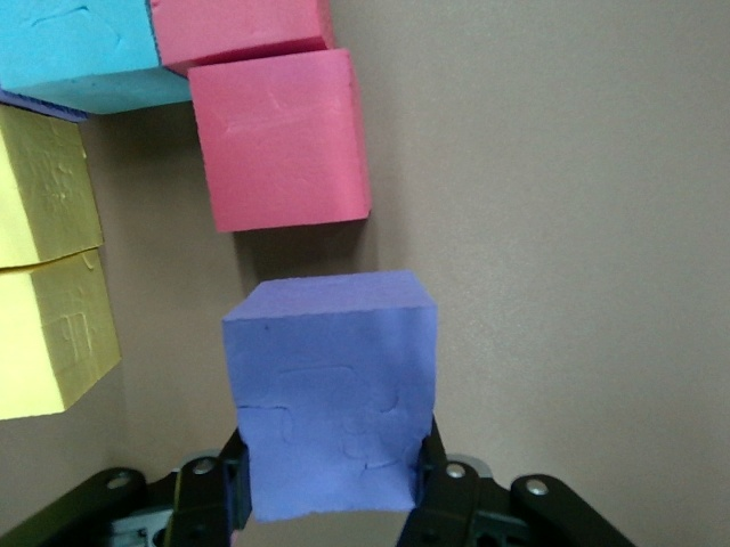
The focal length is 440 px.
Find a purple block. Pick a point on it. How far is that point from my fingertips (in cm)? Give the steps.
Where the fingertips would meet: at (340, 445), depth ≈ 16.4 cm
Purple block: at (331, 356), depth ≈ 12.3 cm
Forward = object depth − fingertip depth = 12.3 − 16.4 = -4.1 cm
Right of the fingertips ≈ 0.0 cm
Down from the fingertips ≈ -4.1 cm
Distance = √(forward² + right² + down²) = √((-4.1)² + 0.0² + (-4.1)²) = 5.8 cm
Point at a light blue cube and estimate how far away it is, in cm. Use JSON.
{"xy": [74, 54], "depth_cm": 15.8}
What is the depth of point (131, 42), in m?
0.156
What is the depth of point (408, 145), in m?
0.215
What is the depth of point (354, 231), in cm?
22.6
